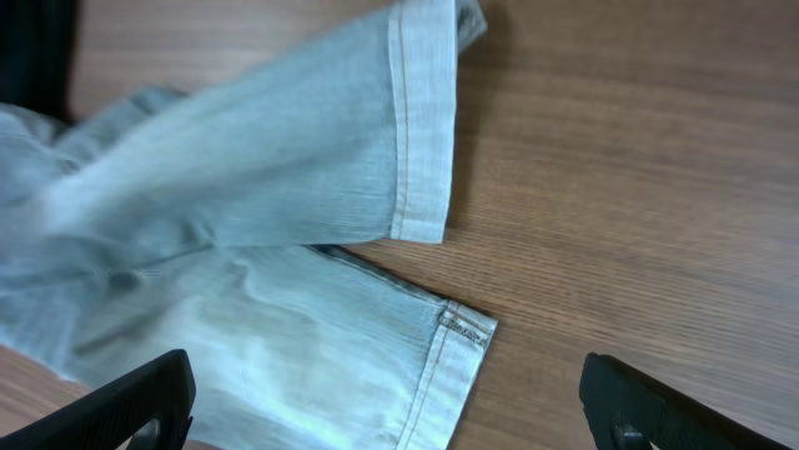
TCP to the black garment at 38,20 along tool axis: 26.9 cm
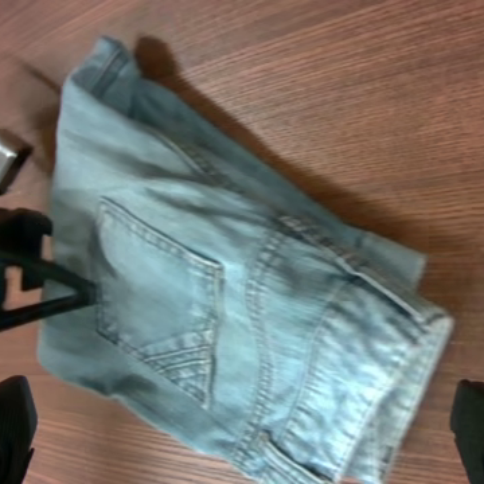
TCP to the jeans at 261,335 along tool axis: 14.0 cm
